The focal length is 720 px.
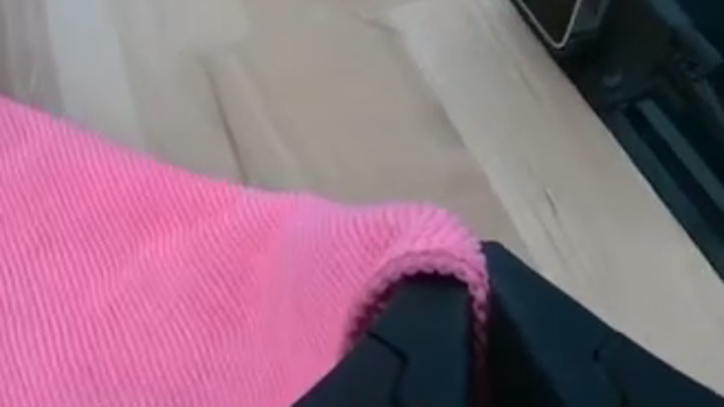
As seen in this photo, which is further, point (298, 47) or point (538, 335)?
point (298, 47)

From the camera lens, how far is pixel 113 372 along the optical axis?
18.5 cm

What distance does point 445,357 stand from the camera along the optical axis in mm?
69

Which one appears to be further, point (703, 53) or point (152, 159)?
point (152, 159)

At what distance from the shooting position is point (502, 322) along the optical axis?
8.2 cm

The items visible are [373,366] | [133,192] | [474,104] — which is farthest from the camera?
[474,104]

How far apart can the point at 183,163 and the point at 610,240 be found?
0.135m

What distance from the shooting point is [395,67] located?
24.7 cm

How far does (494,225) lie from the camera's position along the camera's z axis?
0.212m

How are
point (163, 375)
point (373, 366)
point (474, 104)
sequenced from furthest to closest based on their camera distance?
1. point (474, 104)
2. point (163, 375)
3. point (373, 366)

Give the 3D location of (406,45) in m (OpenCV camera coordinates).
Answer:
(0.016, -0.057, 0.252)

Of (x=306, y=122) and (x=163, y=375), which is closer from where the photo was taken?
(x=163, y=375)

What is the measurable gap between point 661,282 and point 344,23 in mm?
142

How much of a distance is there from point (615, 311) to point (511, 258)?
4.36 inches

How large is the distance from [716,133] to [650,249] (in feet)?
0.130

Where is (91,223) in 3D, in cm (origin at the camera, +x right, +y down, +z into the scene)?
(-7.6, 0.5, 20.7)

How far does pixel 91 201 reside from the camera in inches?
8.27

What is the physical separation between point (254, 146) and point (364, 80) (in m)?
0.045

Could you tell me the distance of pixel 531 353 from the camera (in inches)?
2.81

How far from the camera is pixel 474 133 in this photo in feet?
0.755

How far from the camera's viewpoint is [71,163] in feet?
0.712

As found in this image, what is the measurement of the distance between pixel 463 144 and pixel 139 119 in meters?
0.108

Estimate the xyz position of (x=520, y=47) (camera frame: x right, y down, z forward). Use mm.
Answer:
(57, -56, 249)
